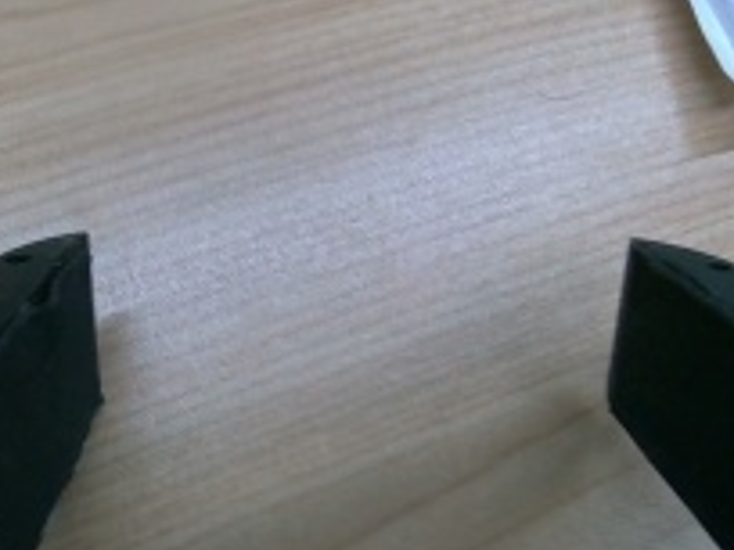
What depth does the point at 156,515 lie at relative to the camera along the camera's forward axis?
98 millimetres

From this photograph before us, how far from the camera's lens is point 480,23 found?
133mm

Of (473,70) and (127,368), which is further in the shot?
(473,70)

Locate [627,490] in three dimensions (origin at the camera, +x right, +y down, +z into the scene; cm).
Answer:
(3.4, 2.8, 10.8)

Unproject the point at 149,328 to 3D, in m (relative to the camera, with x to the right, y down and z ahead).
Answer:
(-0.030, 0.007, 0.106)

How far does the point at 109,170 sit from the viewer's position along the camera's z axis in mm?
113

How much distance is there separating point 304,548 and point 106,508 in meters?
0.026

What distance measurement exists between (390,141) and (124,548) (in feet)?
0.228

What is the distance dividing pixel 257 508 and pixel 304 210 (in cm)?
4.3

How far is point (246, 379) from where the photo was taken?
4.16 inches

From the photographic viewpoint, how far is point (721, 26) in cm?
13.4

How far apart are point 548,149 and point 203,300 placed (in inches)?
2.32

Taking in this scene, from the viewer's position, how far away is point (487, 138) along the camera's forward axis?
0.125 meters

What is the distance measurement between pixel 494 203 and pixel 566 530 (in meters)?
0.047

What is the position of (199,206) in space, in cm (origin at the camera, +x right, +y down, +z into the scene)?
(-2.5, -1.0, 11.3)

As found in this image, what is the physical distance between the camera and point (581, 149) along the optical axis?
12.7 centimetres

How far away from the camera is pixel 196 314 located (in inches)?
4.24

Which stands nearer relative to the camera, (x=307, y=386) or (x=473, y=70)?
(x=307, y=386)

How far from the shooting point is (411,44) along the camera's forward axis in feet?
0.424
